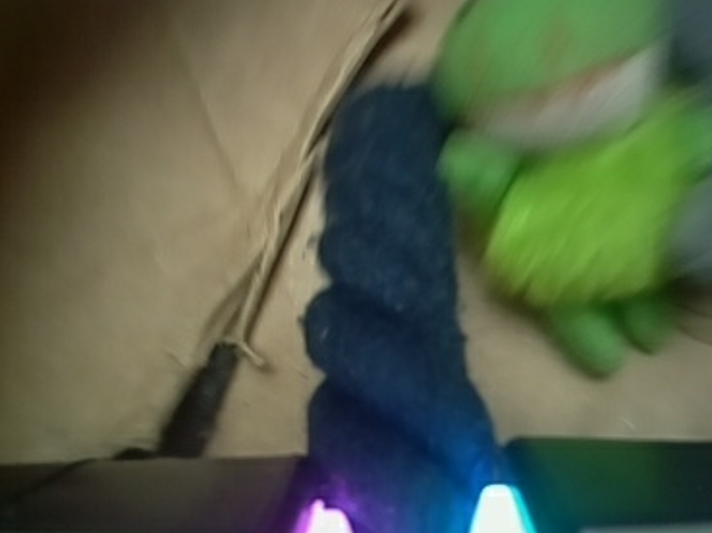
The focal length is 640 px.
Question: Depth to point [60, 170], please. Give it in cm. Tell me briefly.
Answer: That's 15 cm.

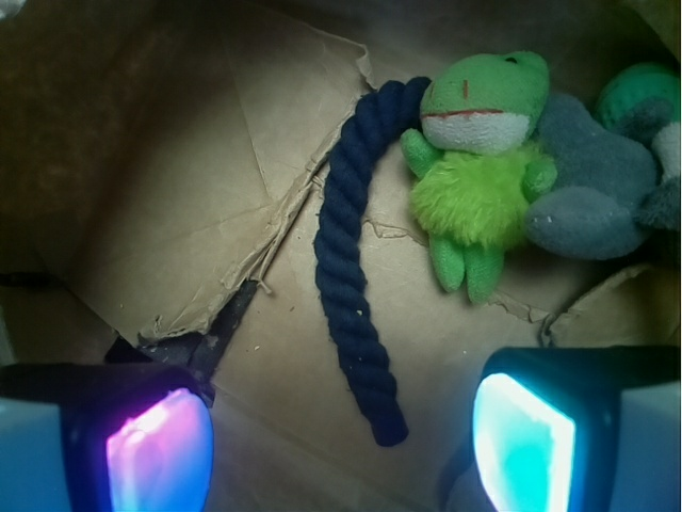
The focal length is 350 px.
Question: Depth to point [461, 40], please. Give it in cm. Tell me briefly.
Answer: That's 13 cm.

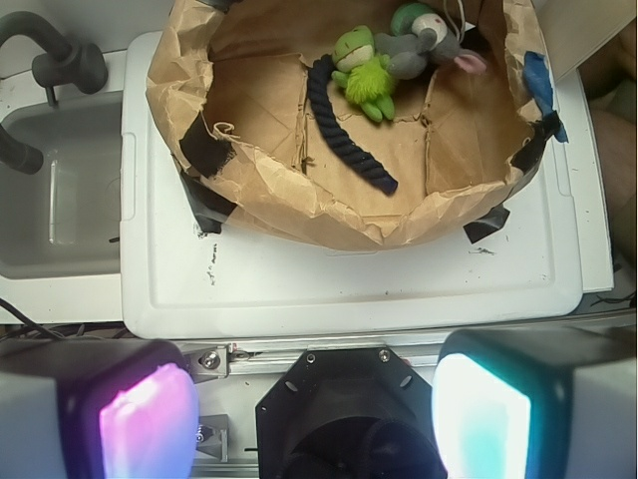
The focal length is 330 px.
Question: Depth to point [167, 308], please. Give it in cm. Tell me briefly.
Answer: That's 28 cm.

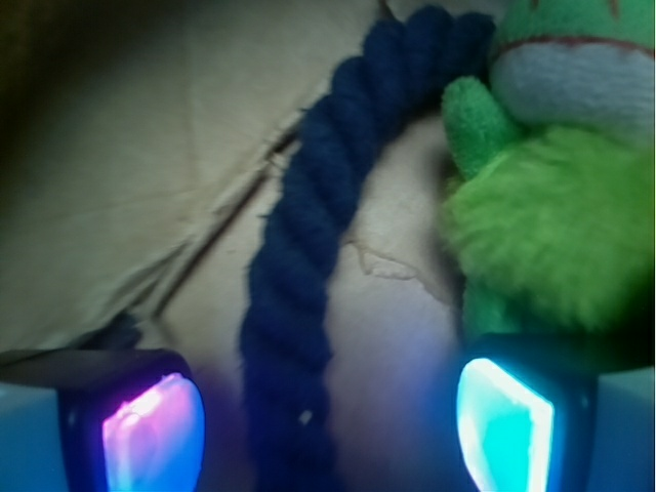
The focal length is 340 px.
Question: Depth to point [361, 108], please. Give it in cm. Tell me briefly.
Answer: That's 6 cm.

